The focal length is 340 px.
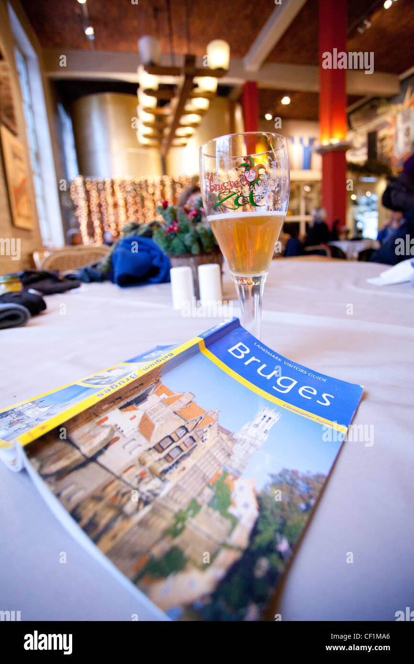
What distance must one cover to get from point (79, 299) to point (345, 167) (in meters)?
5.14

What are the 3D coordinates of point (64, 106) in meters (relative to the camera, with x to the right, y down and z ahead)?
(-2.58, -4.09, 6.23)

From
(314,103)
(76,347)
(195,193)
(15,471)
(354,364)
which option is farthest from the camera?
(314,103)

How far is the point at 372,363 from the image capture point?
1.21 ft

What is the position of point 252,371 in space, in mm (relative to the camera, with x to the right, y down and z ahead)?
(38, 33, 285)

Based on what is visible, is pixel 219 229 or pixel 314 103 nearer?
pixel 219 229

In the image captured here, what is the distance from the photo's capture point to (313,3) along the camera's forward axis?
168 inches

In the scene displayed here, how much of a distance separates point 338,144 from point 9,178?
394 cm

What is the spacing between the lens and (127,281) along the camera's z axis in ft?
3.65

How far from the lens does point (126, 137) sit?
20.4 feet

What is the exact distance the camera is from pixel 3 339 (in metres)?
0.58

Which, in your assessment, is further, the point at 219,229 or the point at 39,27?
the point at 39,27

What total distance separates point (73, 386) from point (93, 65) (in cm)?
657

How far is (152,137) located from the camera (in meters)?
4.76

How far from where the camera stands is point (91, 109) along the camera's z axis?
19.9ft

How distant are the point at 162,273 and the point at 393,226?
4.23 meters

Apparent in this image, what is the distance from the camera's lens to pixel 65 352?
1.57 ft

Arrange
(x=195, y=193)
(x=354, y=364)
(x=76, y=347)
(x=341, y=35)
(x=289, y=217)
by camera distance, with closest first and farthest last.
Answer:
(x=354, y=364), (x=76, y=347), (x=195, y=193), (x=341, y=35), (x=289, y=217)

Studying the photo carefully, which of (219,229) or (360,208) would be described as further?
(360,208)

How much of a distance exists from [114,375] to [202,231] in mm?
526

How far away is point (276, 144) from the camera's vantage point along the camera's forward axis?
1.17ft

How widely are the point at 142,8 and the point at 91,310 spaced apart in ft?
17.5

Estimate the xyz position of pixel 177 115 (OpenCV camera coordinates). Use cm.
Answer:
(-36, -264, 420)
